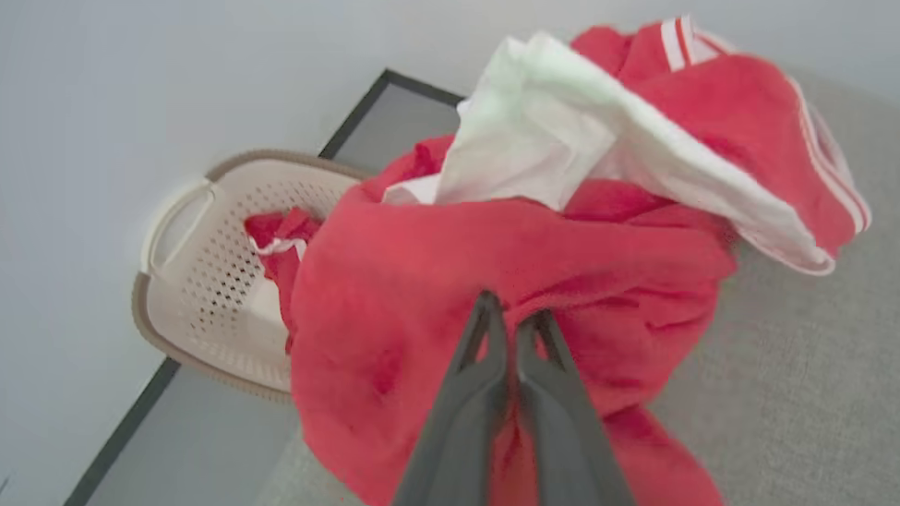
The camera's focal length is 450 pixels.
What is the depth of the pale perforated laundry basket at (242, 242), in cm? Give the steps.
Physical size ≈ 25.4 cm
Opposite edges: (199, 368), (275, 150)
Size in the image = √((275 − 199)² + (368 − 150)²) = 231 px
Depth = focal length × physical size ÷ size in the image = 450 × 25.4 ÷ 231 = 49.5 cm
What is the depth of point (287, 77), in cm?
53.3
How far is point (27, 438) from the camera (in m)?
0.416
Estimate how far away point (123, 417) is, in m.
0.518
